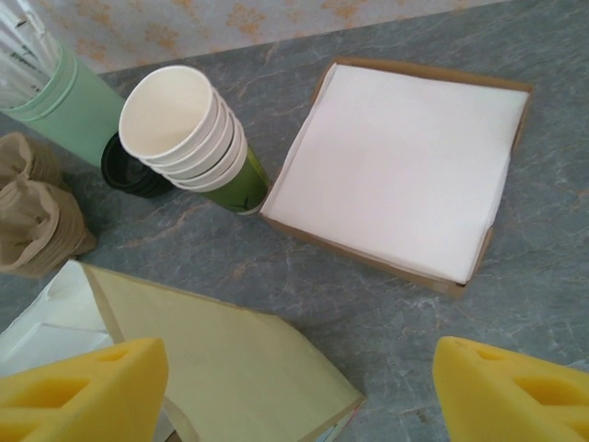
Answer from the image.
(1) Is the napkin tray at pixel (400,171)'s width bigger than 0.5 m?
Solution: No
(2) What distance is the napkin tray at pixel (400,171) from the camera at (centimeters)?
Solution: 35.5
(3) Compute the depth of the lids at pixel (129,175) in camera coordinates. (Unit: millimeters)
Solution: 470
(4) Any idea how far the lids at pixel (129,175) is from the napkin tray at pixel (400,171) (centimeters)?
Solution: 34.3
